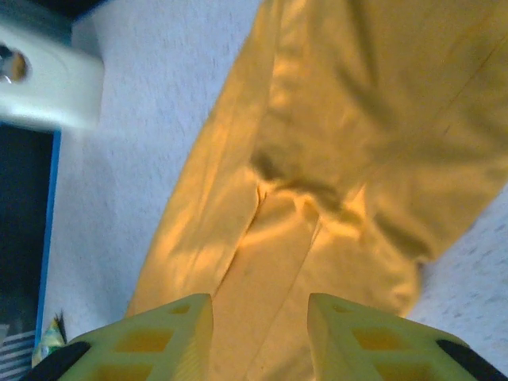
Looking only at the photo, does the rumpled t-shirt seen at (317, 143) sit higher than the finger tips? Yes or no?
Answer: yes
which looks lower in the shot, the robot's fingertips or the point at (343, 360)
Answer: the point at (343, 360)
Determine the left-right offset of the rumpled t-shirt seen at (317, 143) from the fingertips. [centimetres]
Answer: 4.5 centimetres right
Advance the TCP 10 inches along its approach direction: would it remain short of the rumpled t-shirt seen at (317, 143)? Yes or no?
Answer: no
